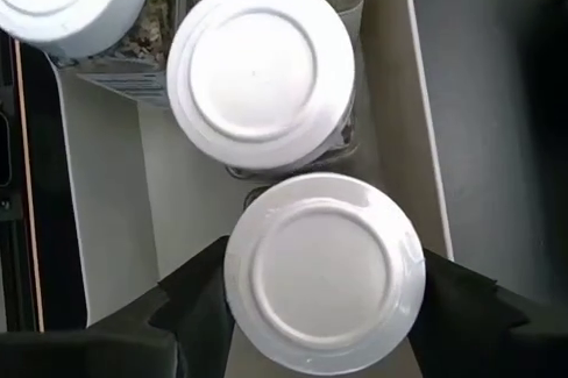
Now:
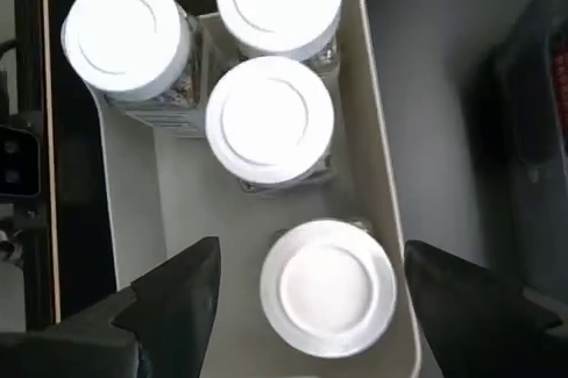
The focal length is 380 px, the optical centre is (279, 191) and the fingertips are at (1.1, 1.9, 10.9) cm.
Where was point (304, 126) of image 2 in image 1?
[311, 81]
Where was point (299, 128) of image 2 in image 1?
[304, 84]
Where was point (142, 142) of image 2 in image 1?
[122, 119]
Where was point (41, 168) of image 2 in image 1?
[12, 152]
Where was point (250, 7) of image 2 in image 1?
out of view
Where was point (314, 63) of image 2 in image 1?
out of view
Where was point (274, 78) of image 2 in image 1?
[266, 8]
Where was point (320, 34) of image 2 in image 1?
out of view
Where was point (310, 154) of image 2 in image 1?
[321, 122]
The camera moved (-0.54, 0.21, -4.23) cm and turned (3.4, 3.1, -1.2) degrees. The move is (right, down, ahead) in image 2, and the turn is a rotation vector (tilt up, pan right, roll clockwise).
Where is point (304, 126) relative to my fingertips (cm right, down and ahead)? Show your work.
Match in image 1: (311, 81)
Lens distortion: small
With the camera's turn undone = (311, 81) rotated by (-3.4, -3.1, 1.2) degrees = (292, 106)
Parallax in y = 106 - 126 = -20 px
Pixels from centre = 106 - 191 = -85 px
Depth = (focal length × move down - pixels from centre × move ahead) / parallax = (380 × 0.21 - (-85) × (-4.23)) / (-20) = (79.8 - 359.55) / (-20) = -279.75 / (-20) = 14.0 cm
Right of the camera = (x - centre x) × depth / focal length = (304 - 279) × 14.0 / 380 = 0.9 cm
Down from the camera = (y - centre y) × depth / focal length = (126 - 191) × 14.0 / 380 = -2.4 cm
From the fingertips = (right, down, depth) - fingertips = (0.9, -2.4, 14.0) - (1.1, 1.9, 10.9) = (-0.2, -4.3, 3.1) cm
Between the fingers? no
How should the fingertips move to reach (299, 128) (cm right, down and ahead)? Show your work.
Match in image 1: (304, 84)
Lens distortion: small
With the camera's turn undone = (304, 84) rotated by (-3.4, -3.1, 1.2) degrees = (285, 108)
Parallax in y = 108 - 128 = -20 px
Pixels from centre = 108 - 191 = -83 px
Depth = (focal length × move down - pixels from centre × move ahead) / parallax = (380 × 0.21 - (-83) × (-4.23)) / (-20) = (79.8 - 351.09) / (-20) = -271.29 / (-20) = 13.6 cm
Right of the camera = (x - centre x) × depth / focal length = (299 - 279) × 13.6 / 380 = 0.7 cm
Down from the camera = (y - centre y) × depth / focal length = (128 - 191) × 13.6 / 380 = -2.3 cm
From the fingertips = (right, down, depth) - fingertips = (0.7, -2.3, 13.6) - (1.1, 1.9, 10.9) = (-0.4, -4.2, 2.7) cm
Between the fingers? no
